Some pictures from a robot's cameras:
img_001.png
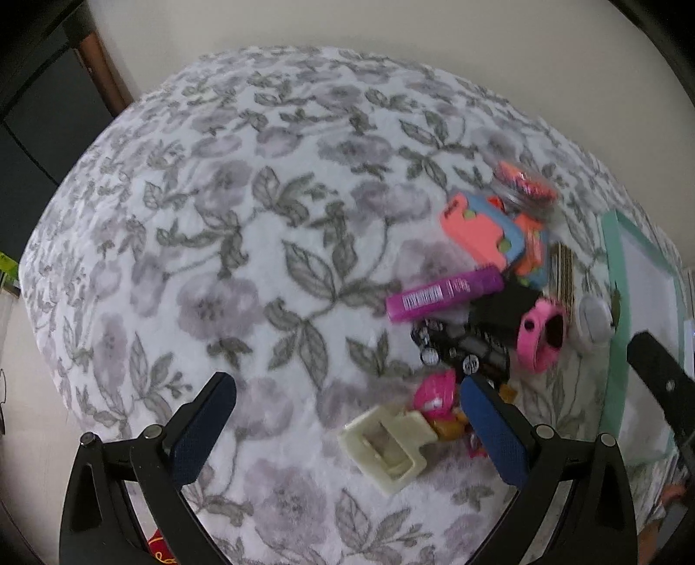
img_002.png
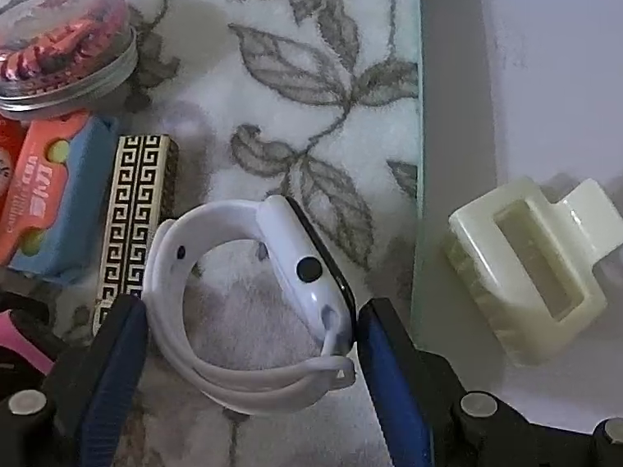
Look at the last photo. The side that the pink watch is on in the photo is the left.
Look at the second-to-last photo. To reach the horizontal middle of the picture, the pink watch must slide left.
